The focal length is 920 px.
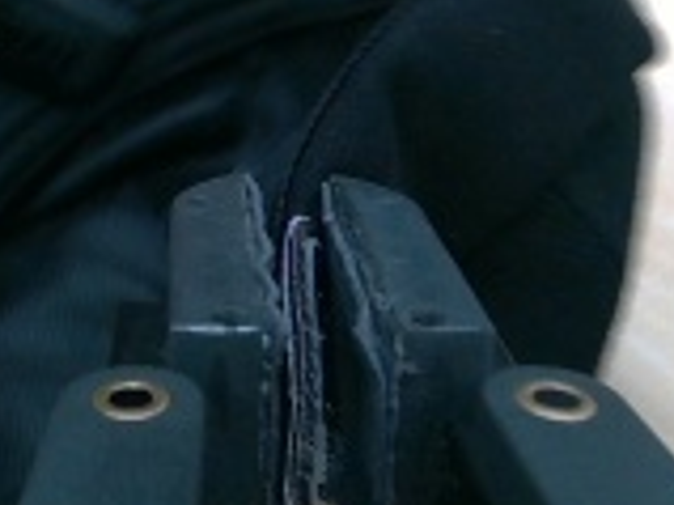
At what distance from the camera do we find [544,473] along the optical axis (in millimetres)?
66

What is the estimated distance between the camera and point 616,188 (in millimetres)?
178

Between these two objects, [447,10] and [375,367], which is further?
[447,10]

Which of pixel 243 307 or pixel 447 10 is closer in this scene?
pixel 243 307

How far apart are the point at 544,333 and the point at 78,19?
113mm

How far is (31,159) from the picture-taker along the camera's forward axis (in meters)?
0.192

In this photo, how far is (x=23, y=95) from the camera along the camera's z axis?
0.639 feet

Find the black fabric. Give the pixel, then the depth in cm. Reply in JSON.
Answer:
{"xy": [455, 44], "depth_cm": 15.5}

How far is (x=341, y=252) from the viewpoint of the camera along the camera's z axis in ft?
0.322

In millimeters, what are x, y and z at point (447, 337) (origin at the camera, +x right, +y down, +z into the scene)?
(9, 7, 80)

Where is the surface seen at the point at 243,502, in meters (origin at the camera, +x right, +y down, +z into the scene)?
(-0.008, 0.021, 0.080)

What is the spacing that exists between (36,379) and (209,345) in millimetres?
103

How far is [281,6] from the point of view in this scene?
7.56 inches

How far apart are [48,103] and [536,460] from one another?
15.6cm

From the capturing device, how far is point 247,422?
0.264 ft

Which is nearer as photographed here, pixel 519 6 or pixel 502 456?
pixel 502 456

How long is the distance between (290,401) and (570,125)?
0.097 meters

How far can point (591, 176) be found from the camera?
0.578 ft
